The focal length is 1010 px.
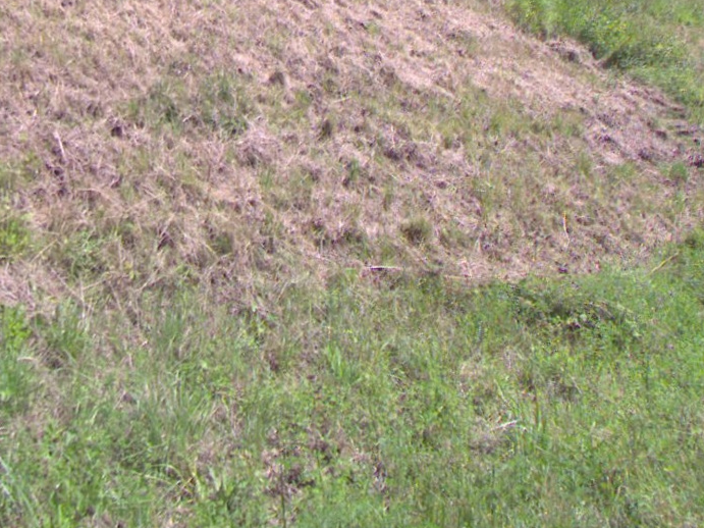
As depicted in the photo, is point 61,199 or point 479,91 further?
point 479,91

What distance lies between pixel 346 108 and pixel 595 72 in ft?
16.7

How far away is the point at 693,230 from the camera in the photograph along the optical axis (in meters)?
8.26

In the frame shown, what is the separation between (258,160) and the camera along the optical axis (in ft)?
18.8

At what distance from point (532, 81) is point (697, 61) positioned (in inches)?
219

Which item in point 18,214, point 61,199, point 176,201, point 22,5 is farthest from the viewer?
point 22,5

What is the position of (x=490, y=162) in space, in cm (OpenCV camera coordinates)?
(97, -71, 760)

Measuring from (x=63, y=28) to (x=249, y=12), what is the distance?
203cm

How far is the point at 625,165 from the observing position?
29.0 feet

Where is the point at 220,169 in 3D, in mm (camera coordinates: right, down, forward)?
(-710, -484, 5459)

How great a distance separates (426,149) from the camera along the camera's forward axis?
23.2 ft

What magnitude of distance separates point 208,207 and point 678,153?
646 centimetres

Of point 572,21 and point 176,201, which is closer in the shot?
point 176,201

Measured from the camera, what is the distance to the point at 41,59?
5.29 m

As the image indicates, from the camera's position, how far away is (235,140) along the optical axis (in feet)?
18.6

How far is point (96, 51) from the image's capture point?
18.5 feet

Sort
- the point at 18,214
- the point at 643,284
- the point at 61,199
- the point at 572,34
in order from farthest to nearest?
the point at 572,34, the point at 643,284, the point at 61,199, the point at 18,214

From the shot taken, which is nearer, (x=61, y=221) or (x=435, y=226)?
(x=61, y=221)

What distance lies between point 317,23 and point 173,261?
3.95 meters

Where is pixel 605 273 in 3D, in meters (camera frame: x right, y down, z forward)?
(1.42, 0.03, 6.30)

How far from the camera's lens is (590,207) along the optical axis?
306 inches

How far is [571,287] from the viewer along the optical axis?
5881 millimetres

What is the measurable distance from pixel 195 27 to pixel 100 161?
2.12 m
